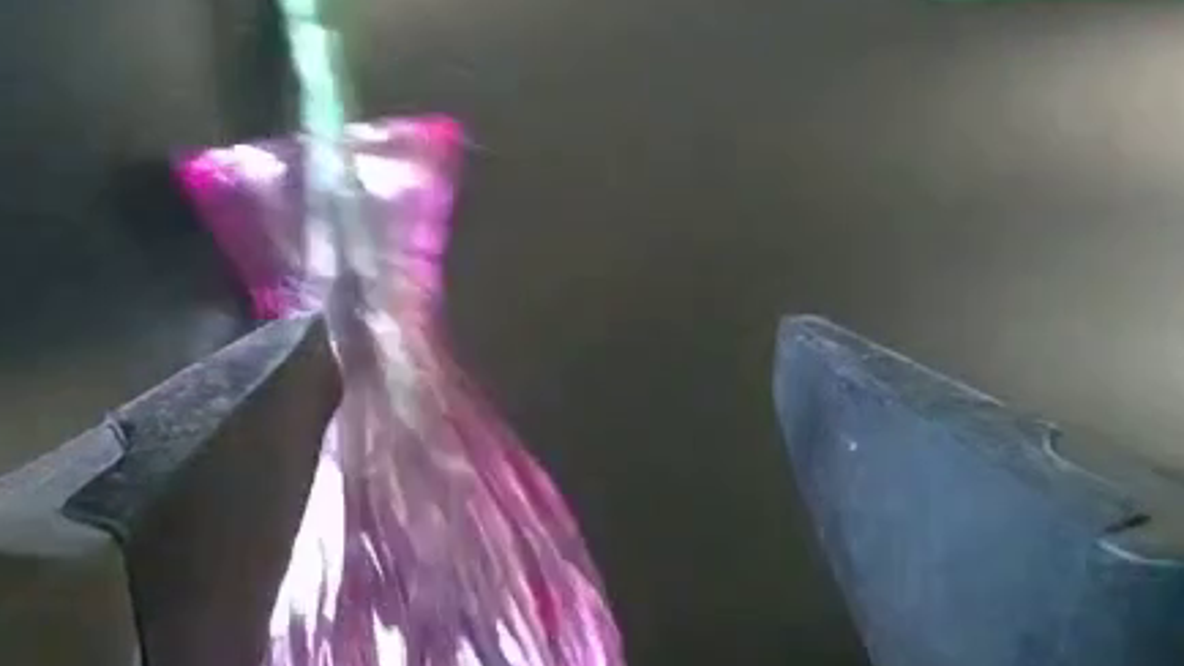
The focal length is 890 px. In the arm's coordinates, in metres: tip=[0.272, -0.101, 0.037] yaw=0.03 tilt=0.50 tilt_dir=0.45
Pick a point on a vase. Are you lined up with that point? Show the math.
Vase: pixel (424, 503)
Going straight down, the gripper lands at: (422, 284)
Error right in the image ≈ -0.011 m
Error up in the image ≈ -0.025 m
Image right, in the arm's axes = (cos(yaw), sin(yaw)) = (cos(0.03), sin(0.03)) = (1.000, 0.030)
Image up, in the arm's axes = (-sin(yaw), cos(yaw)) = (-0.030, 1.000)
Move = error right × image right + error up × image up = -0.011 × (1.000, 0.030) + (-0.025) × (-0.030, 1.000) = (-0.010, -0.025) m
Goal = tip + move = (0.272, -0.101) + (-0.010, -0.025) = (0.262, -0.126) m
Distance to move = √((-0.010)² + (-0.025)²) = 0.027 m
Lined up (within 0.02 m)? 0.027 ≥ 0.02, so no
